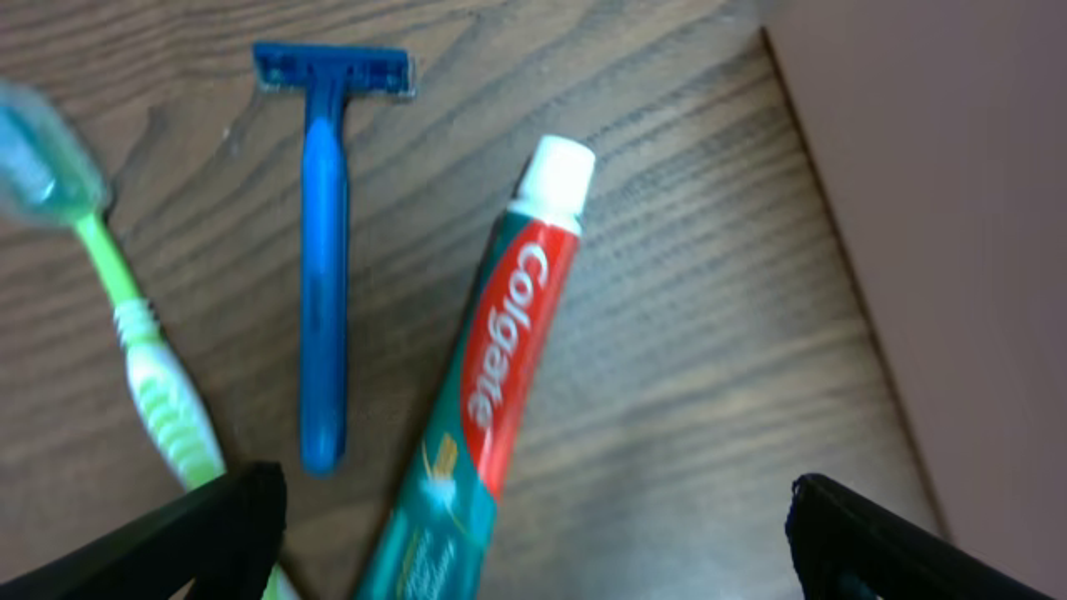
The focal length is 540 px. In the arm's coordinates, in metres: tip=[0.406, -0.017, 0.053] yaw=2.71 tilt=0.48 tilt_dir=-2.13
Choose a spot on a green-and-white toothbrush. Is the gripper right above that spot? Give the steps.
Green-and-white toothbrush: at (54, 189)
Going straight down, the gripper lands at: (518, 434)
Error right in the image: about -0.114 m
Error up in the image: about 0.061 m
Image right, in the arm's axes = (cos(yaw), sin(yaw)) = (cos(2.71), sin(2.71)) = (-0.908, 0.418)
Image up, in the arm's axes = (-sin(yaw), cos(yaw)) = (-0.418, -0.908)
Move = error right * image right + error up * image up = -0.114 * (-0.908, 0.418) + 0.061 * (-0.418, -0.908) = (0.078, -0.103) m
Goal = tip + move = (0.406, -0.017) + (0.078, -0.103) = (0.484, -0.120) m
Length of the move = sqrt(0.078^2 + (-0.103)^2) = 0.129 m
Lined up (within 0.02 m)? 0.129 >= 0.02, so no
